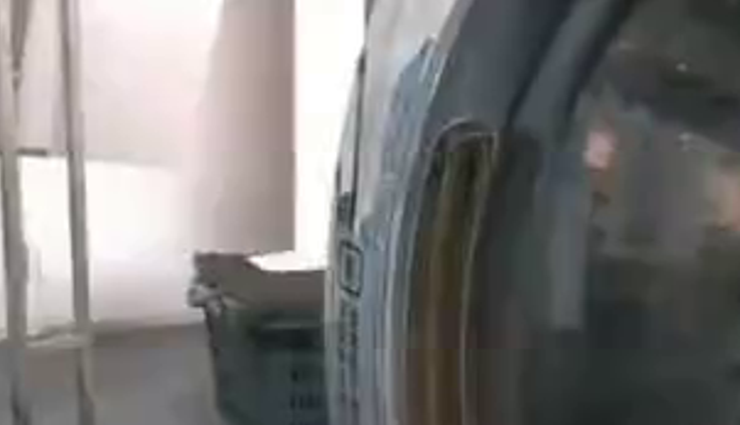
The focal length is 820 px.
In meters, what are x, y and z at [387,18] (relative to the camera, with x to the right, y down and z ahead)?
(0.009, -0.086, 0.370)

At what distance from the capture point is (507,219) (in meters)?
0.340

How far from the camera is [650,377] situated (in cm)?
36.3

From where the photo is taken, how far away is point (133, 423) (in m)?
2.173

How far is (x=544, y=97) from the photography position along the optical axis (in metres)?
0.321

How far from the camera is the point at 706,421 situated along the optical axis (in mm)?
359

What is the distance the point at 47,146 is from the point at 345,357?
1.273 m

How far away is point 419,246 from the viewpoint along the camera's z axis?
1.068 ft

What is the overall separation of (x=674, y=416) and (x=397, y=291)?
0.148 m

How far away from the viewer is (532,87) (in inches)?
12.41

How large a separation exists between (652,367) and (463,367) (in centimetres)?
9.2

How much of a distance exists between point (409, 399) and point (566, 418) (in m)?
0.080

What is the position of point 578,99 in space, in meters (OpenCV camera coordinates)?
(0.086, -0.046, 0.330)

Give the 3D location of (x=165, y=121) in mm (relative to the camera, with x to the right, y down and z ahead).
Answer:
(-383, -170, 1628)

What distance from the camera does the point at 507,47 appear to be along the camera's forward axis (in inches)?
11.84

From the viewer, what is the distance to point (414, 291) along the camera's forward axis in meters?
0.330
